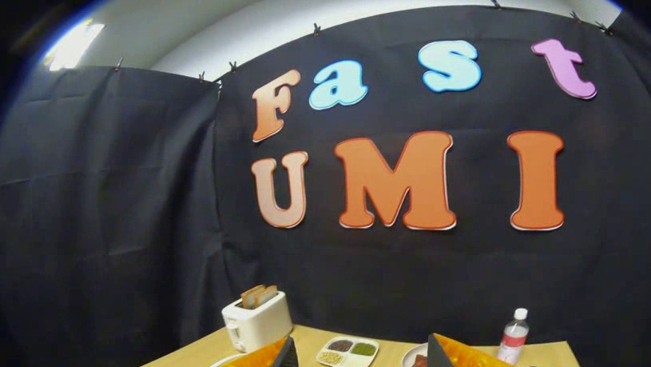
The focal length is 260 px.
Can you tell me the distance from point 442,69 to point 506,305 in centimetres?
80.0

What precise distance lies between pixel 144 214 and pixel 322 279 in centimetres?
75.5

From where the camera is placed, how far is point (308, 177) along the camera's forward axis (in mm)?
881

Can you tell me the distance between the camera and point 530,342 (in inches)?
16.85

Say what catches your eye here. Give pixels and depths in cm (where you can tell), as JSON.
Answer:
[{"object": "white toaster", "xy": [256, 321], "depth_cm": 56.6}, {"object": "water bottle", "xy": [514, 337]}]

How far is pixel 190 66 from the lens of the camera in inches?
57.75

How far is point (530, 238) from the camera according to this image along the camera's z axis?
49.7cm

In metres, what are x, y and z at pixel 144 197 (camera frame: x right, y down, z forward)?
(-0.725, 0.016, 0.869)

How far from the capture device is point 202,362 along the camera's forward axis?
0.492 m

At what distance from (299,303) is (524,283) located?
2.555 ft

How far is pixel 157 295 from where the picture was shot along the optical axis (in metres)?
0.798

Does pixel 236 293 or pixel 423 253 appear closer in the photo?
pixel 423 253

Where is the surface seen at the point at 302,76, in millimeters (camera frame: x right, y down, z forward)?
(-100, -482, 941)

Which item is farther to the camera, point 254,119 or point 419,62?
point 254,119

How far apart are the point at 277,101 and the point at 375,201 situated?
0.608 meters

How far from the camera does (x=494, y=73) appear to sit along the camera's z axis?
57.1 centimetres

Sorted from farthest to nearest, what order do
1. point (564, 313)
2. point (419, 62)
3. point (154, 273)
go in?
point (154, 273), point (419, 62), point (564, 313)

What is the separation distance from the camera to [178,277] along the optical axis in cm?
90.7
